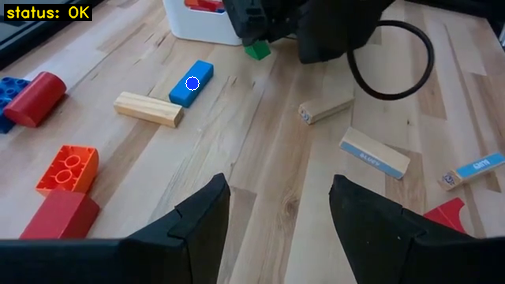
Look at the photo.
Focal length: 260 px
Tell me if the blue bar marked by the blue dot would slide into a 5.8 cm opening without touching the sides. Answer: yep
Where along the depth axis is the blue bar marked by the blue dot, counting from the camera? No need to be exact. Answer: 32 cm
